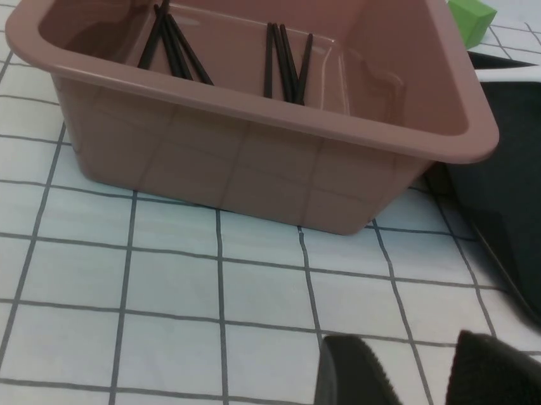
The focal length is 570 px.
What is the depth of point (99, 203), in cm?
30.0
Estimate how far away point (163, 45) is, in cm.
42.2
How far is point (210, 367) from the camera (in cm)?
24.3
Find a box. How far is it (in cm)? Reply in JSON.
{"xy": [254, 158], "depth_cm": 26.7}
